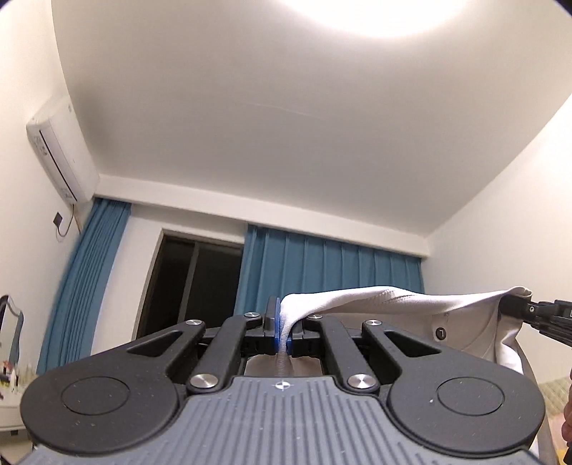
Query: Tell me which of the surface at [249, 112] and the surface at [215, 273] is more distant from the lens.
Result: The surface at [215, 273]
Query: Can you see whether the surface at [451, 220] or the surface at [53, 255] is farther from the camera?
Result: The surface at [451, 220]
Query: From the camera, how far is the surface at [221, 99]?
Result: About 1.32 meters
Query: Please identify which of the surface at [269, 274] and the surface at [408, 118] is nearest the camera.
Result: The surface at [408, 118]
